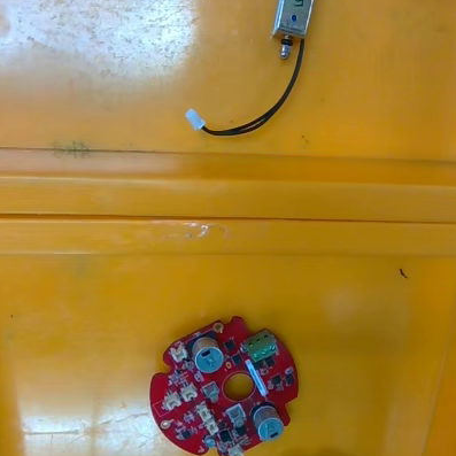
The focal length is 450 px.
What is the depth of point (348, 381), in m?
0.294
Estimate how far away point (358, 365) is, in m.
0.290
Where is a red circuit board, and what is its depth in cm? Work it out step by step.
Position in the image: (190, 409)
Edges: (163, 431), (283, 345)
Size in the image = √((283 - 163)² + (431 - 345)²) = 148 px
True size ≈ 9.0 cm
Distance = focal length · true size / size in the image = 450 · 9.0 / 148 = 27.4 cm
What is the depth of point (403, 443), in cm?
31.8
